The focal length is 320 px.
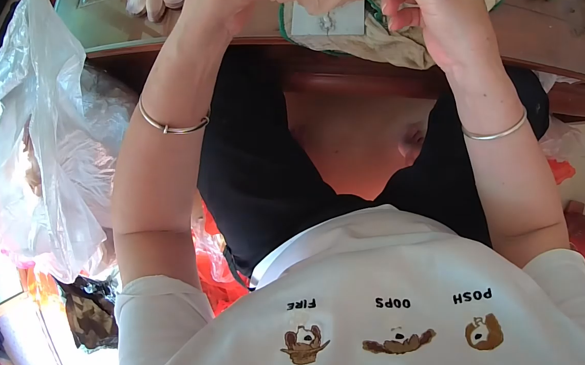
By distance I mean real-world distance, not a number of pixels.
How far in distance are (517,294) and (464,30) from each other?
0.20 m

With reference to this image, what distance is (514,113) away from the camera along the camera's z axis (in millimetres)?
201

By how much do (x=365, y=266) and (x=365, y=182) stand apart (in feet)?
1.78

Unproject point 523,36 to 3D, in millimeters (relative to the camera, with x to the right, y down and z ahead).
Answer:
(277, -180, 278)

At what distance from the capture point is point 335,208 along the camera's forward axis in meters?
0.49

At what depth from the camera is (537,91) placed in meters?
0.30

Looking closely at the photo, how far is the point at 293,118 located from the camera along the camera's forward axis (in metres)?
0.83

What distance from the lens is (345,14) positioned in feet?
0.99

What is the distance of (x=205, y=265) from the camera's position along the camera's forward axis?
71.9cm

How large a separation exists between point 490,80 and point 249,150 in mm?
291

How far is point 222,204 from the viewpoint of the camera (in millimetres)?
425

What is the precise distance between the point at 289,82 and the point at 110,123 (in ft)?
1.29

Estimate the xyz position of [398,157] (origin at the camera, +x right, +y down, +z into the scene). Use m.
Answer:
(0.268, -0.063, 0.769)

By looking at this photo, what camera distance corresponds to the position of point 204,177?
42.2 cm

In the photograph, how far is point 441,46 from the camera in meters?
0.20

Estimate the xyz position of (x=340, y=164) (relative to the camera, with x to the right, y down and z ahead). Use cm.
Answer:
(12.5, -4.8, 81.2)
